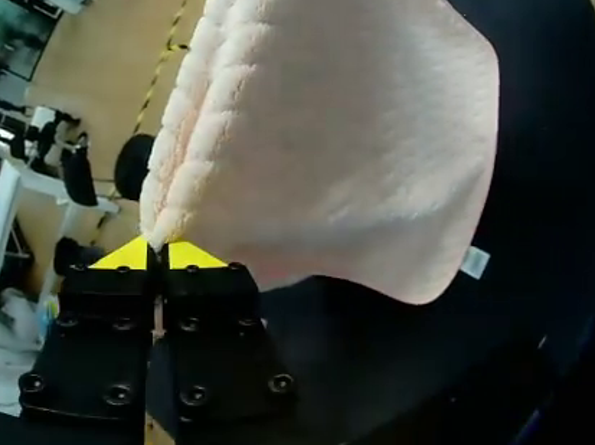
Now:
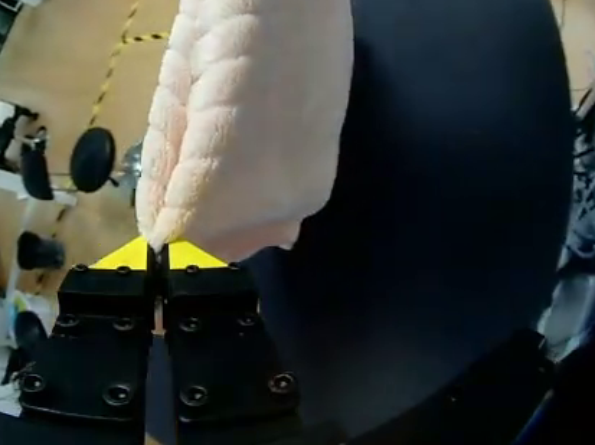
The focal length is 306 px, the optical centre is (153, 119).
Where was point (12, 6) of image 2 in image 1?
[52, 13]
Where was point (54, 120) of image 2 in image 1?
[96, 126]
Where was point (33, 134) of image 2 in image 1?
[74, 140]
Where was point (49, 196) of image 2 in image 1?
[93, 202]
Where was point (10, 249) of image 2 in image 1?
[47, 254]
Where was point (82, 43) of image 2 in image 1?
[126, 50]
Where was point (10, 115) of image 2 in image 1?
[51, 120]
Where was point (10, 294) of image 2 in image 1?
[44, 299]
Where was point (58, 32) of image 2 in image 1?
[100, 38]
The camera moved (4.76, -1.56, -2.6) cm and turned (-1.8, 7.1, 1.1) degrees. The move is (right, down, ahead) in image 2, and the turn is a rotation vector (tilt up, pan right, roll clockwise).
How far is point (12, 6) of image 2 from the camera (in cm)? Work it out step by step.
In image 1: (52, 13)
Lens distortion: too large to triangulate
Depth ≈ 413.8 cm
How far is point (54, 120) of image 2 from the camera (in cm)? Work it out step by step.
In image 1: (96, 126)
Lens distortion: small
Without the rotation = (96, 126) rotated by (1.8, -7.1, -1.1) degrees = (56, 118)
Disparity in x = 56 - 54 = 2 px, too small to triangulate
Depth ≈ 236.0 cm
